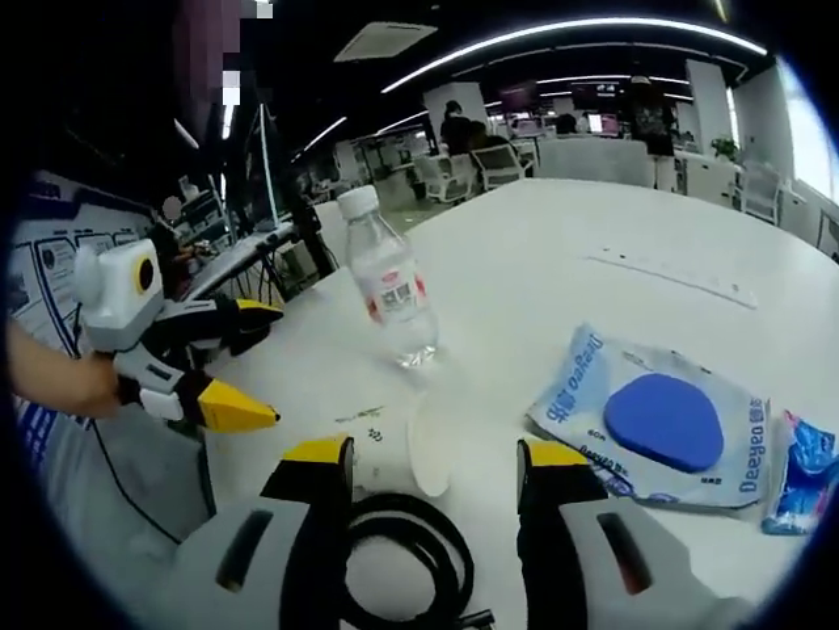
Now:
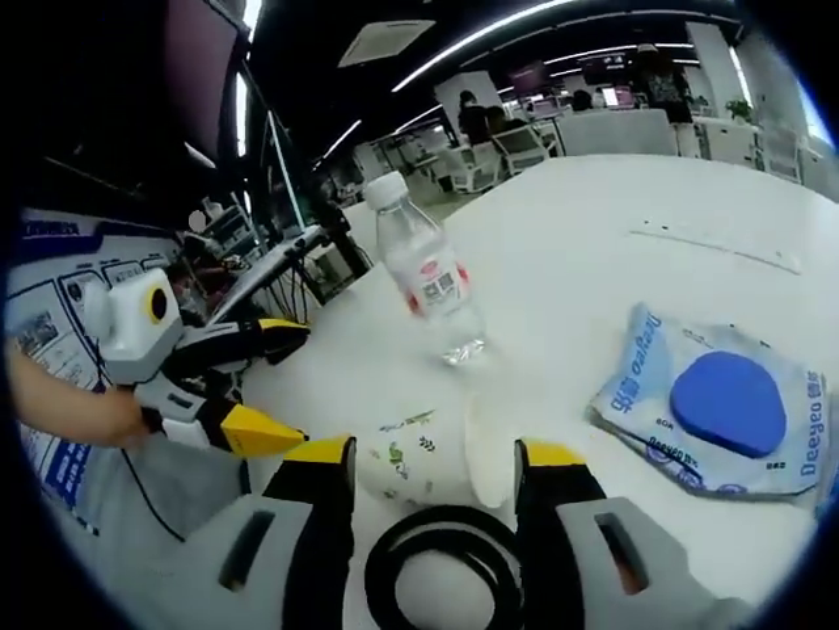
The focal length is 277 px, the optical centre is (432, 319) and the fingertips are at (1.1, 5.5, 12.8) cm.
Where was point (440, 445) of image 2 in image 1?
[387, 437]
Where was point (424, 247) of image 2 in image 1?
[387, 257]
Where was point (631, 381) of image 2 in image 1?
[567, 395]
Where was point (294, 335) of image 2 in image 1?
[268, 318]
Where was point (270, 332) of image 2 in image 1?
[247, 312]
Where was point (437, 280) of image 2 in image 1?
[395, 289]
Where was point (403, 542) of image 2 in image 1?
[353, 527]
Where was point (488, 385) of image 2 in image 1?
[436, 387]
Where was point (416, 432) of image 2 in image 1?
[366, 424]
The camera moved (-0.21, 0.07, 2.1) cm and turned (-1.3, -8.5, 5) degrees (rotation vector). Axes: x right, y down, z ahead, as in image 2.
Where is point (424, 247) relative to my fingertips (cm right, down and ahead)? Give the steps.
Match in image 1: (387, 257)
Lens distortion: small
Without the rotation = (387, 257) rotated by (1.3, 8.5, -5) degrees = (423, 254)
Parallax in y = 254 − 247 = 7 px, too small to triangulate
Estimated depth ≈ 19.6 cm
Right of the camera = (x − centre x) × depth / focal length = (424 − 432) × 19.6 / 277 = -0.6 cm
Down from the camera = (y − centre y) × depth / focal length = (247 − 319) × 19.6 / 277 = -5.1 cm
Offset = (right, down, depth) − fingertips = (-0.6, -5.1, 19.6) − (1.1, 5.5, 12.8) = (-1.7, -10.6, 6.8) cm
Is that point where the fingertips would close? no
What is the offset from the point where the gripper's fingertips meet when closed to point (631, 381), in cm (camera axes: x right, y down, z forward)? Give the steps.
Match in image 1: (567, 395)
Lens distortion: too large to triangulate
Estimated depth ≈ 15.2 cm
Right of the camera ≈ 13.7 cm
Down from the camera ≈ 4.3 cm
Offset = (right, down, depth) − fingertips = (13.7, 4.3, 15.2) − (1.1, 5.5, 12.8) = (12.6, -1.2, 2.4) cm
Is that point where the fingertips would close? no
